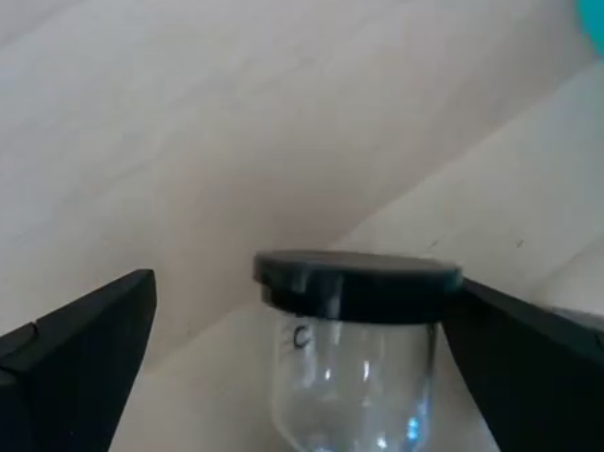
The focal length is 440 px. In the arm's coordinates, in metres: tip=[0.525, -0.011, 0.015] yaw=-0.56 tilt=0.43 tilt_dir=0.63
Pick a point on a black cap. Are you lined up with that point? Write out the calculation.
Black cap: at (359, 271)
Spot straight below the gripper: (295, 290)
Offset right in the image ≈ 0.007 m
Offset up in the image ≈ 0.006 m
Image right, in the arm's axes = (cos(yaw), sin(yaw)) = (cos(-0.56), sin(-0.56)) = (0.847, -0.531)
Image up, in the arm's axes = (-sin(yaw), cos(yaw)) = (0.531, 0.847)
Move = offset right × image right + offset up × image up = 0.007 × (0.847, -0.531) + 0.006 × (0.531, 0.847) = (0.009, 0.001) m
New position = tip + move = (0.525, -0.011) + (0.009, 0.001) = (0.534, -0.010) m
Distance to move = √(0.009² + 0.001²) = 0.009 m
Lined up (within 0.02 m)? 0.009 < 0.02, so yes
